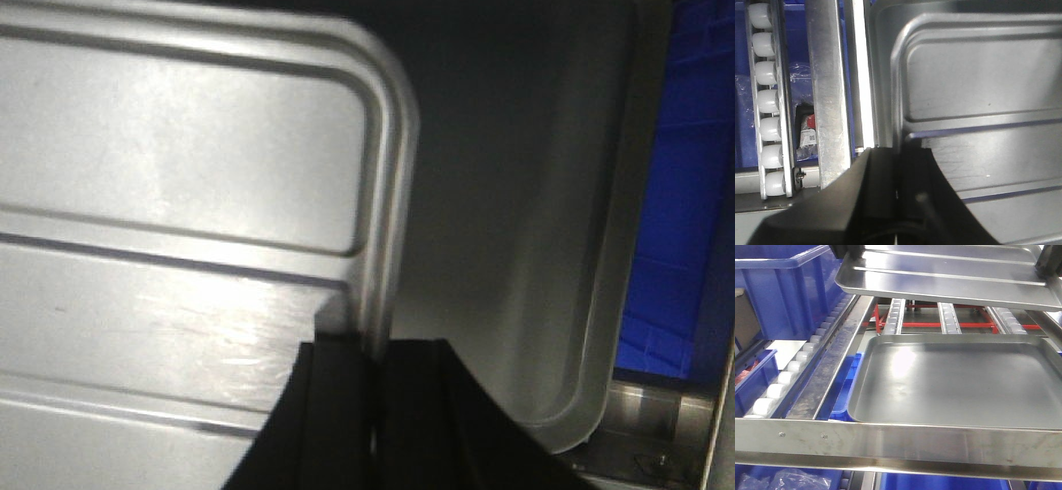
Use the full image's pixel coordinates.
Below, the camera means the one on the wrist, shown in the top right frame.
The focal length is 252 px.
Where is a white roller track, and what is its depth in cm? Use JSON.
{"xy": [765, 102], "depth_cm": 32.7}
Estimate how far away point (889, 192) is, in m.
0.084
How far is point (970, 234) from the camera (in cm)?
6.0
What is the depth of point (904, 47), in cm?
11.1
